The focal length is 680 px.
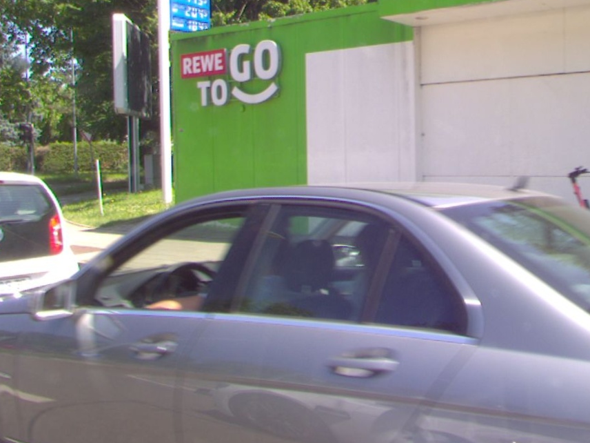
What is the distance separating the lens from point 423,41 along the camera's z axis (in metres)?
10.5

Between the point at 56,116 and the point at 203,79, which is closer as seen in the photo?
the point at 203,79

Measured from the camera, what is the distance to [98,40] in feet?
88.7

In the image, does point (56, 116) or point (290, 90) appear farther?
point (56, 116)

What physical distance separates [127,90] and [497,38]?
14245 mm

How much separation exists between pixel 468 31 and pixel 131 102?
14253 mm

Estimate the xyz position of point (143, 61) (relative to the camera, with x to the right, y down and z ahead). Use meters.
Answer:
(-4.91, -5.14, 23.68)

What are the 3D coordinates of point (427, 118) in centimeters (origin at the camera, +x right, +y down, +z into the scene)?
(212, -158, 1065)

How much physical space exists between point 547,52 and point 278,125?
5.24 m

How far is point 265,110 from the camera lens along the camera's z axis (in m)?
12.8

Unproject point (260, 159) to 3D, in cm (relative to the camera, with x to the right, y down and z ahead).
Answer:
(-59, -111, 1295)

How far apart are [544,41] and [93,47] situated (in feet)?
68.8

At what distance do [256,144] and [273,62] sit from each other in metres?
1.55

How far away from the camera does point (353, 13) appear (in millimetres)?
11198

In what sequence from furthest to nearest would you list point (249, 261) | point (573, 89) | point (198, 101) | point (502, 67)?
point (198, 101) > point (502, 67) > point (573, 89) > point (249, 261)

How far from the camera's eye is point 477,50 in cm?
989

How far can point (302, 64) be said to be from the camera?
12062 millimetres

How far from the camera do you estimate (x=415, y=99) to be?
1054 centimetres

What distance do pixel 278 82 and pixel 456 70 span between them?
3642 mm

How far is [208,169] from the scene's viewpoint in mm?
13963

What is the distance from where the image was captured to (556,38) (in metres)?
8.99

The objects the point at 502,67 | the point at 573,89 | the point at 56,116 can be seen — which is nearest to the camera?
the point at 573,89

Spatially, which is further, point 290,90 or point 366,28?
point 290,90
